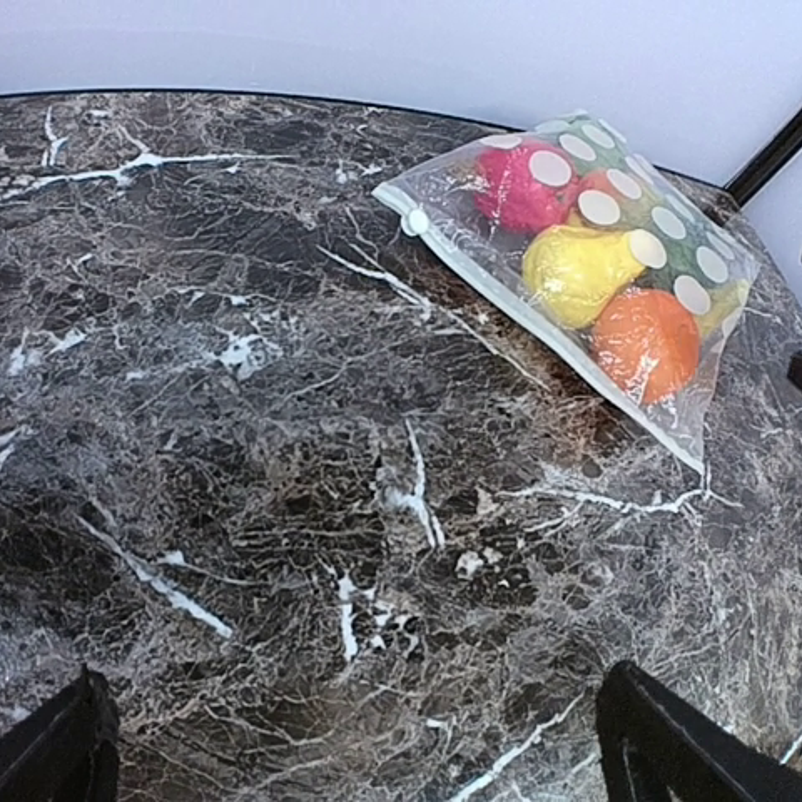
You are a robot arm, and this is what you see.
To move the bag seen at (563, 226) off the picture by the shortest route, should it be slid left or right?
right
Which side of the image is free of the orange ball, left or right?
left
